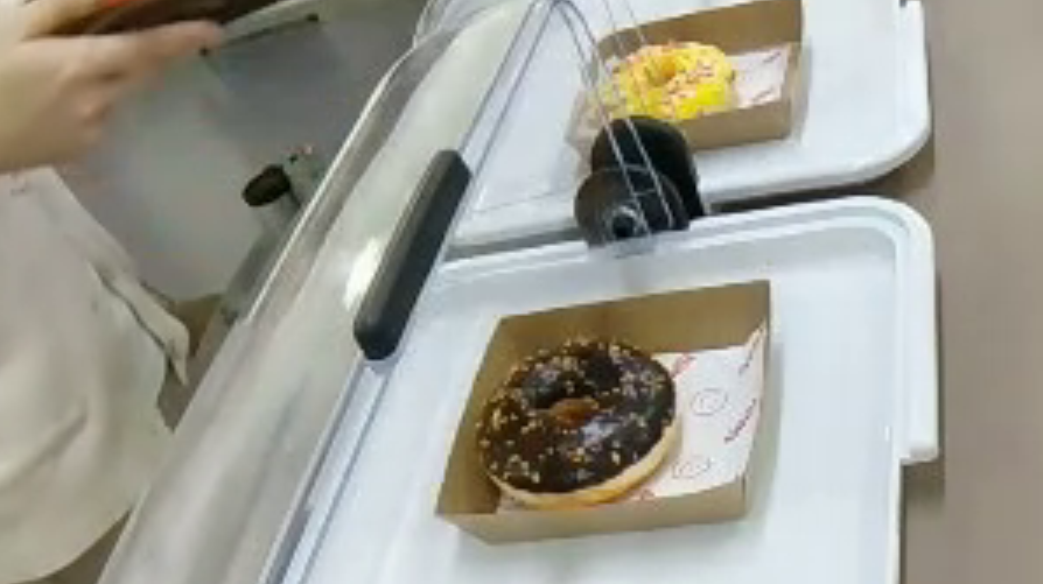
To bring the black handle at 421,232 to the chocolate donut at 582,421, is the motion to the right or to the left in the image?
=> Right.
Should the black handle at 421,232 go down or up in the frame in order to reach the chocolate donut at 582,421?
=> Down.
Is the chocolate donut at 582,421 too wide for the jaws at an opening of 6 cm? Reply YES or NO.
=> YES.
